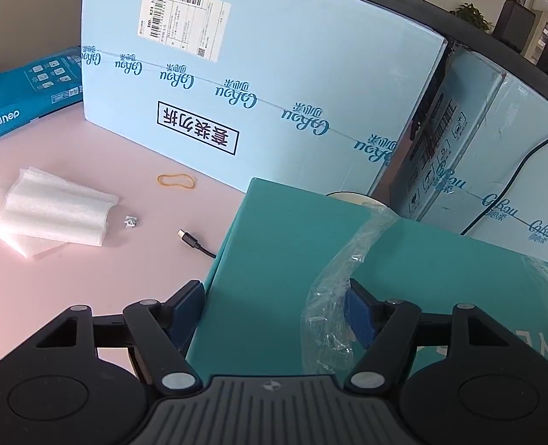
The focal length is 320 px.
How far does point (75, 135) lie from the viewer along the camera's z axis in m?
0.432

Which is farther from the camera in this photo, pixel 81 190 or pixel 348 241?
pixel 81 190

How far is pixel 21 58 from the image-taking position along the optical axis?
124.3 centimetres

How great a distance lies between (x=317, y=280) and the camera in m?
0.152

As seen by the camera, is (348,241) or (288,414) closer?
(288,414)

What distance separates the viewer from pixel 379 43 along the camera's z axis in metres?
0.250

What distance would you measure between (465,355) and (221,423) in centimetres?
5.8

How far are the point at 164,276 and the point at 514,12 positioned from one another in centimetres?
51.9

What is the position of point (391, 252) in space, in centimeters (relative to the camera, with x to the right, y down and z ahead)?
(7.0, 1.8, 18.2)

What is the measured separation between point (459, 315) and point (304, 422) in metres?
0.063

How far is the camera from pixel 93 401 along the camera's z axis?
50 mm

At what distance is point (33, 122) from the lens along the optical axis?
0.430 metres

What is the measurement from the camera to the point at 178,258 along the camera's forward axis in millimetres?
334

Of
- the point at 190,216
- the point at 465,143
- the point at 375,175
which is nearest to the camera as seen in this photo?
the point at 465,143

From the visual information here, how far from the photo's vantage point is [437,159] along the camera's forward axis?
1.126ft

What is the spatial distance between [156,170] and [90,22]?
0.813 ft

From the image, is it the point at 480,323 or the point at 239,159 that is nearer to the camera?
the point at 480,323

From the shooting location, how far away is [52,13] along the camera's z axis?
126.2 centimetres

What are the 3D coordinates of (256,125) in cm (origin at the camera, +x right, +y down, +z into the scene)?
(-2.0, -11.2, 35.8)

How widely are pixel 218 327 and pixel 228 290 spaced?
1.8 centimetres

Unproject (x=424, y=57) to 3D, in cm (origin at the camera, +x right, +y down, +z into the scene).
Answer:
(13.7, -14.7, 24.0)

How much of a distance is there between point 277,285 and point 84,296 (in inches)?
8.99

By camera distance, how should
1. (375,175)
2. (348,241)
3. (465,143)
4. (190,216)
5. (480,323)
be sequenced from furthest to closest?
(190,216) > (375,175) > (465,143) > (348,241) > (480,323)
